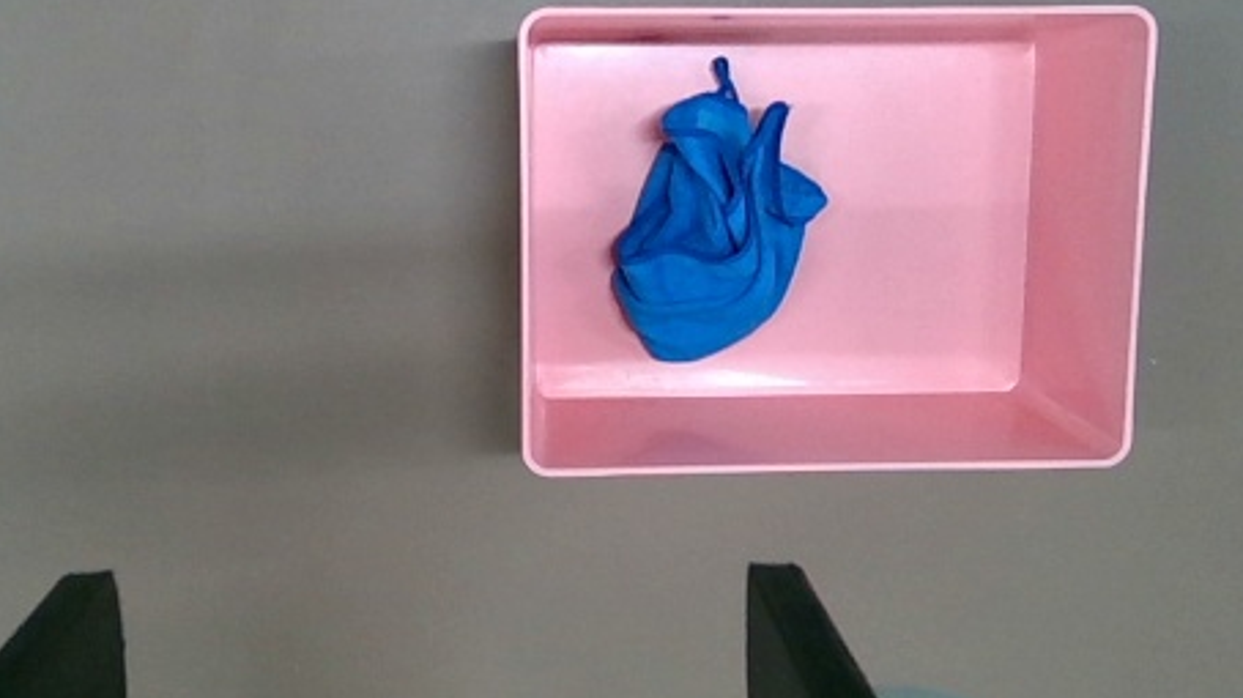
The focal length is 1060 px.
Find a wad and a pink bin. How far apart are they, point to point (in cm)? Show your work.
Wad: pixel (713, 234), depth ≈ 59.4 cm
Pink bin: pixel (940, 201), depth ≈ 63.2 cm
Gap across the image ≈ 14.5 cm
Depth gap = 63.2 - 59.4 = 3.8 cm
Straight-line distance = √(gap across the image² + depth gap²) = √(14.5² + 3.8²) = 15.0 cm
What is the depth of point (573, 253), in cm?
63.5
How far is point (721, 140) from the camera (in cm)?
59.4
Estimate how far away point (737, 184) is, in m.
0.59
